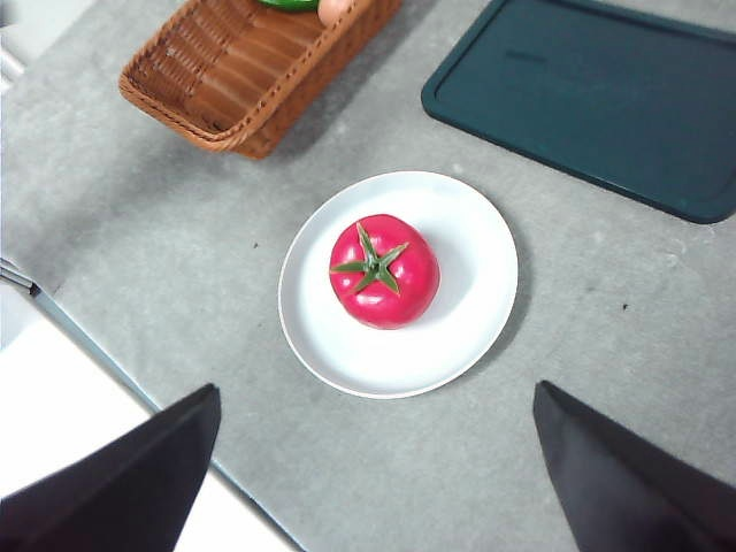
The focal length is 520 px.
Query: In this picture, how far from the camera is pixel (562, 358)? Report lengths in cm. Just the number.
Result: 34.9
Query: Camera-to-tomato at pixel (384, 271) range? Report lengths in cm. Just the number.
Result: 34.0
Query: Is pixel (143, 204) at less than 90 cm from the camera? Reply YES or NO.
Result: YES
Query: In terms of distance from the camera, by what margin does pixel (466, 120) exceed pixel (715, 193)? Report lengths in cm. Just the number.
Result: 8.3
Query: Check whether the distance from the camera to pixel (289, 424) is below 90 cm. Reply YES or NO.
Result: YES
Query: Could you figure out which of pixel (615, 489) and pixel (406, 346) is farther away?
Result: pixel (406, 346)
Query: Now find how far pixel (143, 204) is from pixel (406, 346). Report lengths in cm. Just the number.
Result: 31.9
Query: Give an estimate of the distance between the tomato at pixel (384, 271) and pixel (615, 489). Report lengths in cm. Just the number.
Result: 25.8
